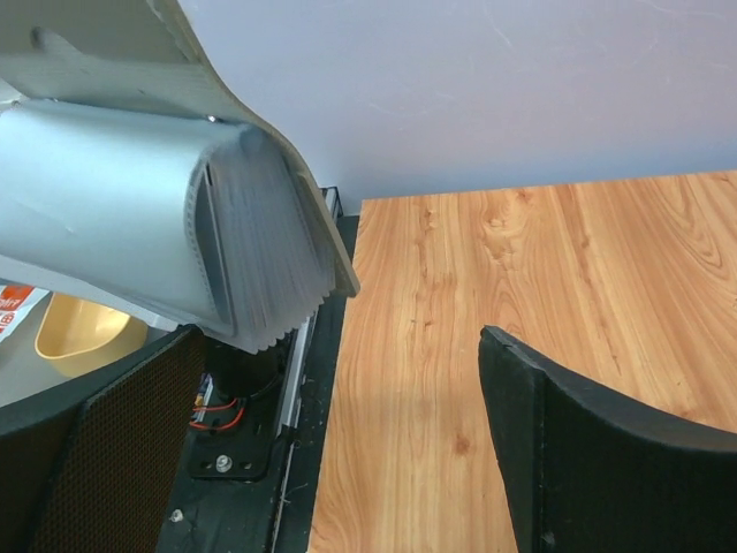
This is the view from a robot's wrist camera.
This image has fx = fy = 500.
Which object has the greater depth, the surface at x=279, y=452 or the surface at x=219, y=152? The surface at x=279, y=452
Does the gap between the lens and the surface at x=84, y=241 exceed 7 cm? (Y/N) Y
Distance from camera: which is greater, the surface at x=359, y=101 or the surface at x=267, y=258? The surface at x=359, y=101
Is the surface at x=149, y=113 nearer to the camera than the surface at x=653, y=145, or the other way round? The surface at x=149, y=113
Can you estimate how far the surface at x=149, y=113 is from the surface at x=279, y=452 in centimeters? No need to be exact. 35 cm
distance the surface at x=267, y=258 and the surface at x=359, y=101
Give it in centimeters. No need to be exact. 51 cm
